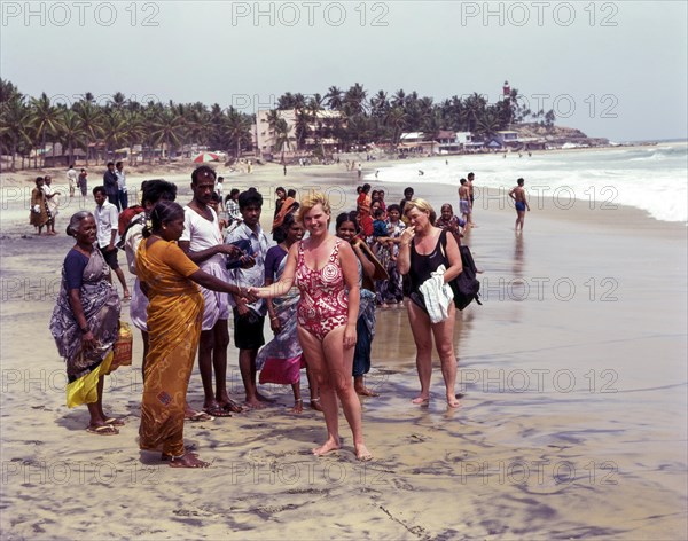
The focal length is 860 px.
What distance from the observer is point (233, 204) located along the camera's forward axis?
54.5 feet

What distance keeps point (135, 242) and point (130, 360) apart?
1.22m

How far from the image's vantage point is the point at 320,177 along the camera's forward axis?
2670 inches

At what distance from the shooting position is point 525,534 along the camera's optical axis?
437cm

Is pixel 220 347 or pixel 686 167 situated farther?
pixel 686 167

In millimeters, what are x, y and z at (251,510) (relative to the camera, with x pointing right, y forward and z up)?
(-500, 4633, -1300)

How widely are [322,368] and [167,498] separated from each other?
1268 mm

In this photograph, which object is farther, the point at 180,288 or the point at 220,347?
the point at 220,347

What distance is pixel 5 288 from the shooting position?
1255 cm

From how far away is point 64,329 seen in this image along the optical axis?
228 inches

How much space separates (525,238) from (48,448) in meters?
15.8

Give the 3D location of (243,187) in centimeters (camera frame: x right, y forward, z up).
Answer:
(-566, 4831, 469)

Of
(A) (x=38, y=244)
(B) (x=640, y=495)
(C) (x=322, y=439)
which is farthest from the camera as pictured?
(A) (x=38, y=244)

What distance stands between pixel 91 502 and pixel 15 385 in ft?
9.26

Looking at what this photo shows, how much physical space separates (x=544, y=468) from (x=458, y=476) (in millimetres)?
577

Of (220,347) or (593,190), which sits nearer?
(220,347)

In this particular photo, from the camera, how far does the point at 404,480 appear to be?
5.10m

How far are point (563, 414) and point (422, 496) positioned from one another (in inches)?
82.2

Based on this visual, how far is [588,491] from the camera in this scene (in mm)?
4945

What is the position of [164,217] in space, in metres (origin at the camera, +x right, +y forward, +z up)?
(-1.08, 5.16, 0.32)

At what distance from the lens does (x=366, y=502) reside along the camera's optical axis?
476cm

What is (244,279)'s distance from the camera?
6520 mm

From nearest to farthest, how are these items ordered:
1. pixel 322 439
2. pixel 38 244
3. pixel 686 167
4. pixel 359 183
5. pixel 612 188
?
pixel 322 439
pixel 38 244
pixel 612 188
pixel 359 183
pixel 686 167
